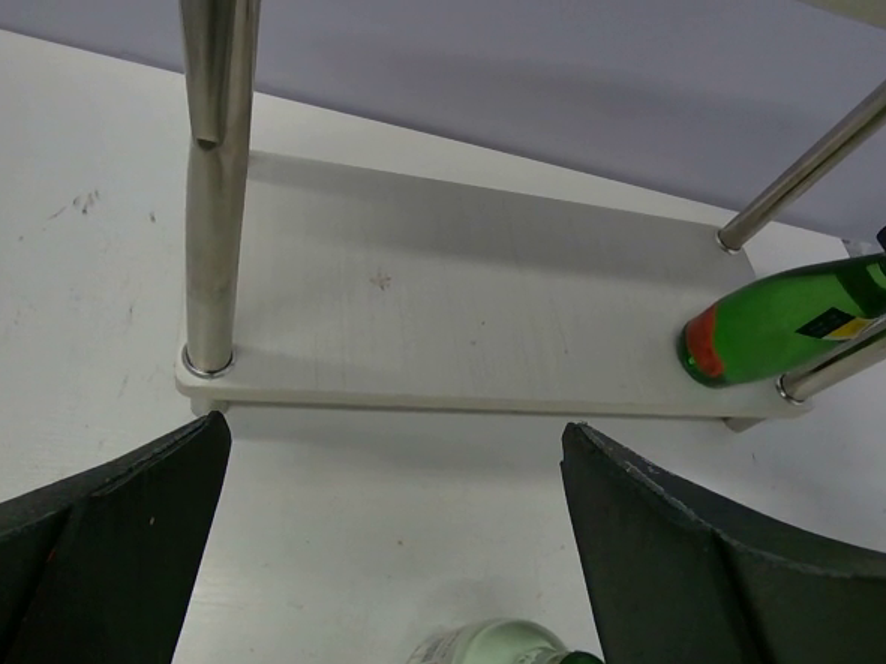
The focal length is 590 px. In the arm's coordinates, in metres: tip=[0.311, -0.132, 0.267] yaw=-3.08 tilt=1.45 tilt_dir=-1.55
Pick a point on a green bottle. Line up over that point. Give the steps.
Green bottle: at (786, 318)
Spot straight below the gripper: (271, 602)
Offset right in the image ≈ 0.290 m
Offset up in the image ≈ 0.170 m
Image right, in the arm's axes = (cos(yaw), sin(yaw)) = (cos(-3.08), sin(-3.08)) = (-0.998, -0.062)
Image up, in the arm's axes = (-sin(yaw), cos(yaw)) = (0.062, -0.998)
Move = offset right · image right + offset up · image up = 0.290 · (-0.998, -0.062) + 0.170 · (0.062, -0.998) = (-0.279, -0.188) m
Goal = tip + move = (0.311, -0.132) + (-0.279, -0.188) = (0.032, -0.320) m
Length of the move = √((-0.279)² + (-0.188)²) = 0.336 m
Lined up to begin with (within 0.02 m)? 0.336 ≥ 0.02, so no
